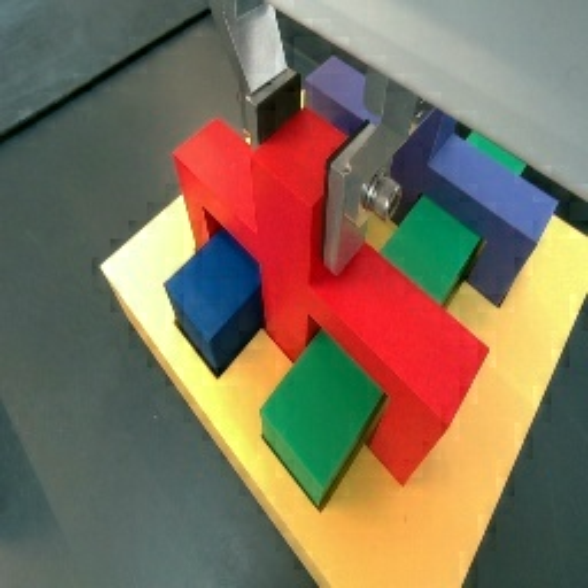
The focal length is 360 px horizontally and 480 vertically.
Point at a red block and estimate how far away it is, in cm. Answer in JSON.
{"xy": [288, 219], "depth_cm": 13.2}
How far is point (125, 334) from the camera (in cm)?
26.5
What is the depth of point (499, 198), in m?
0.190
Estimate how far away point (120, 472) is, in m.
0.224
